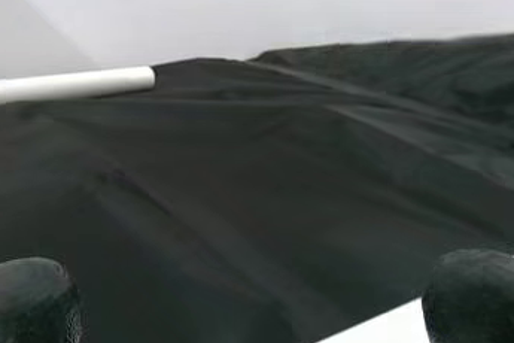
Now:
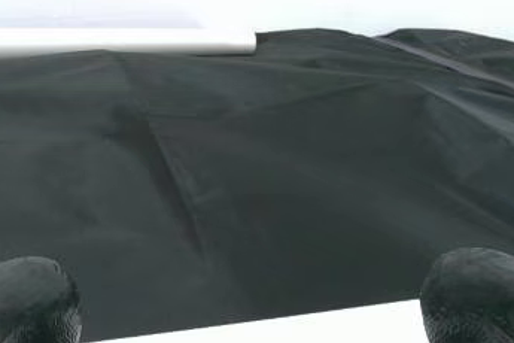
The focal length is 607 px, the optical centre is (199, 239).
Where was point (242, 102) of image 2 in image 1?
[190, 139]
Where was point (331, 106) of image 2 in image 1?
[269, 135]
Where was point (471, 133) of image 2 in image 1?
[389, 145]
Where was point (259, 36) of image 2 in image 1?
[155, 70]
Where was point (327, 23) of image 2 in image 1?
[202, 51]
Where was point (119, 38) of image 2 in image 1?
[31, 86]
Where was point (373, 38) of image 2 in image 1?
[247, 62]
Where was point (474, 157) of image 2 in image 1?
[403, 166]
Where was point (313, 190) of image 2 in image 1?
[304, 213]
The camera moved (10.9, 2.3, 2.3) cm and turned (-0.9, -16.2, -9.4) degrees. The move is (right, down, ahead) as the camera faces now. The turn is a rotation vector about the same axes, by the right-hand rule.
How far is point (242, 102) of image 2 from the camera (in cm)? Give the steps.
In image 1: (190, 139)
Lens distortion: small
Corrected for the turn = (190, 139) rotated by (0.9, 16.2, 9.4) degrees = (383, 139)
Parallax in x = 383 − 242 = 141 px
Pixels from centre = 383 − 199 = 184 px
Depth = (focal length × move right − pixels from centre × move ahead) ÷ parallax = (607 × 10.9 − 184 × 2.3) ÷ 141 = (6616.3 − 423.2) ÷ 141 = 6193.1 ÷ 141 = 43.9 cm
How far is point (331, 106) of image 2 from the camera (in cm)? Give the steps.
In image 1: (269, 135)
Lens distortion: small
Corrected for the turn = (269, 135) rotated by (0.9, 16.2, 9.4) degrees = (473, 145)
Parallax in x = 473 − 331 = 142 px
Pixels from centre = 473 − 199 = 274 px
Depth = (focal length × move right − pixels from centre × move ahead) ÷ parallax = (607 × 10.9 − 274 × 2.3) ÷ 142 = (6616.3 − 630.2) ÷ 142 = 5986.1 ÷ 142 = 42.2 cm
